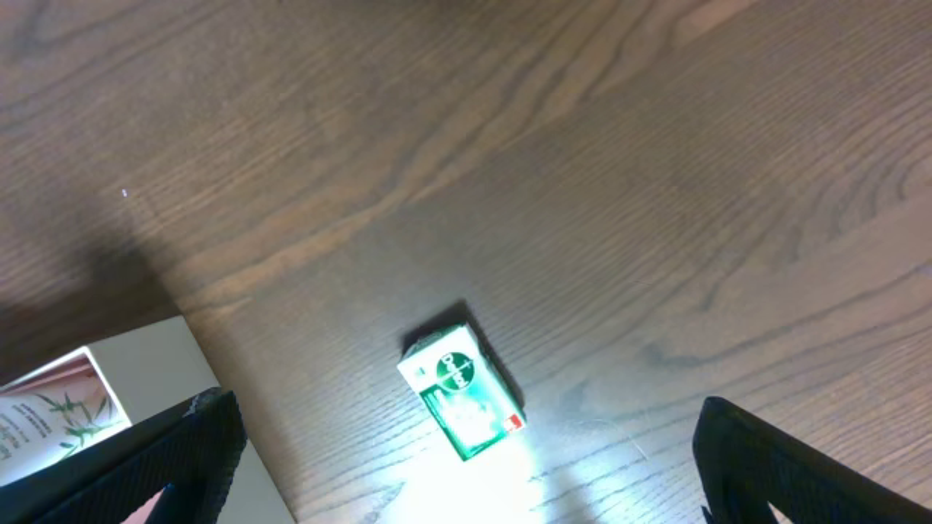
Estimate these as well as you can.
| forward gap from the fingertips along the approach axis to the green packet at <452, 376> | 193 mm |
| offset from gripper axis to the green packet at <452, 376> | left 8 mm; down 138 mm |
